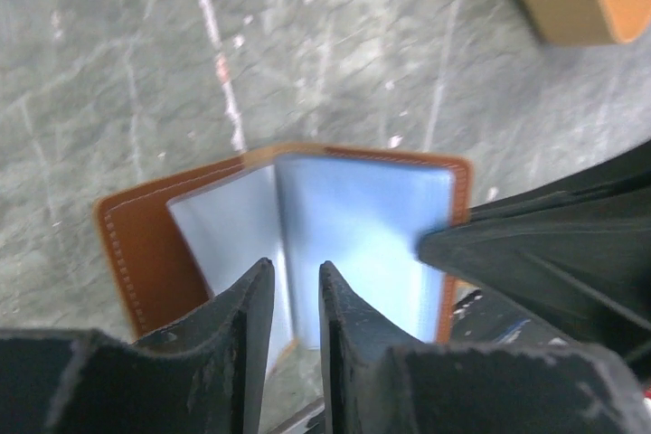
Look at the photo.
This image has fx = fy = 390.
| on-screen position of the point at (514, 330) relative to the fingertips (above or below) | below |
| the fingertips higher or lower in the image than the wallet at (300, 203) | lower |
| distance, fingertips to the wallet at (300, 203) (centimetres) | 3.0 |
